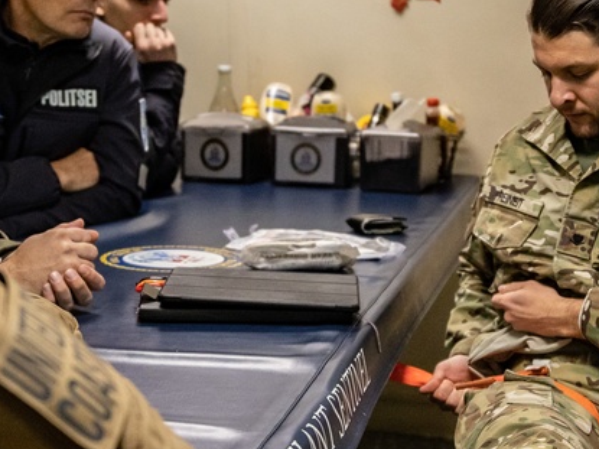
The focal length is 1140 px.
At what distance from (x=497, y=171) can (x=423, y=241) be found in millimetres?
337

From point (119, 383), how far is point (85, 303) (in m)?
1.15

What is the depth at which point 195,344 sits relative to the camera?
1805 millimetres

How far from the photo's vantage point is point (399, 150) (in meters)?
3.07

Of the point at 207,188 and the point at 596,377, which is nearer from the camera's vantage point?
the point at 596,377

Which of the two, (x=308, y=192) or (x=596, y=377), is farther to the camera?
(x=308, y=192)

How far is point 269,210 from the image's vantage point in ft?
9.54

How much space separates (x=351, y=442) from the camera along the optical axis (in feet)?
5.93

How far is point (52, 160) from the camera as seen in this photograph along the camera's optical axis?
274cm

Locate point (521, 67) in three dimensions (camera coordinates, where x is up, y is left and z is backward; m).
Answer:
(0.46, -0.65, -3.41)

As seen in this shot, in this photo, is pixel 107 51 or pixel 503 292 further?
pixel 107 51

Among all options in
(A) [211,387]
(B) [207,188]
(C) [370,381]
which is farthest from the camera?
(B) [207,188]

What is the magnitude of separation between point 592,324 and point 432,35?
5.32ft

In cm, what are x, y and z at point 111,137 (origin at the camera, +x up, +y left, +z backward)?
(21, 45, -276)

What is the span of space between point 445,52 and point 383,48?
0.19m

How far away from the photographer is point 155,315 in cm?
190

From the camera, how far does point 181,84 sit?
333cm

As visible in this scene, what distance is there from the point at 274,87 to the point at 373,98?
1.01 feet

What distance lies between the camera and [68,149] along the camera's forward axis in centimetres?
276

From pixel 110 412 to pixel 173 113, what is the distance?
2.49 m

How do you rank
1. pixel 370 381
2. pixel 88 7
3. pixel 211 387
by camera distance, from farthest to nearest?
pixel 88 7 > pixel 370 381 > pixel 211 387

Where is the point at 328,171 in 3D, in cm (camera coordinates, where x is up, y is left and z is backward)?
(15, -8, -317)

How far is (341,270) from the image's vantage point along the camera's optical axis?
2.13 metres
